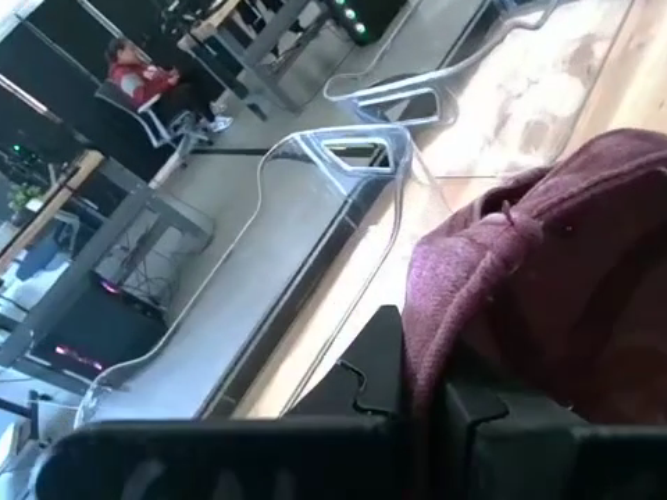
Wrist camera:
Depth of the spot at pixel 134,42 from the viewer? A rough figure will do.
3.6 m, roughly.
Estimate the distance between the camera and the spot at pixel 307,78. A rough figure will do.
About 3.3 m.
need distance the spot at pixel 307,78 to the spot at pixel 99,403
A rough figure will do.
They're about 2.5 m apart.
